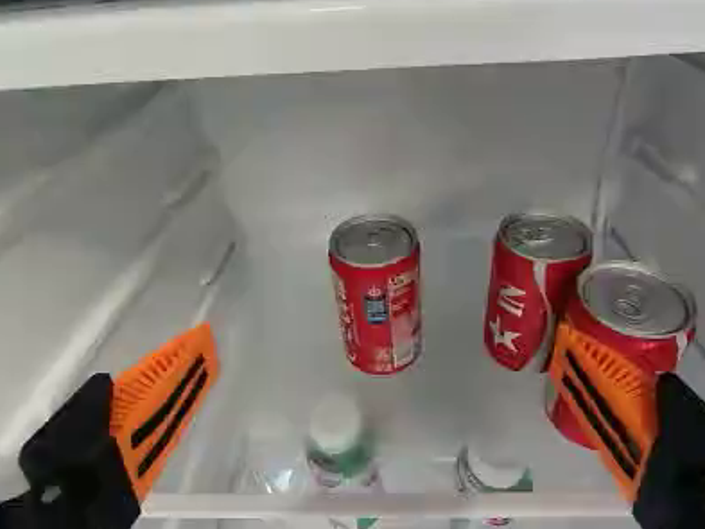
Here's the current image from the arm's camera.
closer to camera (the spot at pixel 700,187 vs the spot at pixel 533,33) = the spot at pixel 533,33
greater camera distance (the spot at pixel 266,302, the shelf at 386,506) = the spot at pixel 266,302
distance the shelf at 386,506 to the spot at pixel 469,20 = 24.3 cm
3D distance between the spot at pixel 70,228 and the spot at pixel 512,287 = 25.4 cm
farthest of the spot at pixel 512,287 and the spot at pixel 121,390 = the spot at pixel 512,287
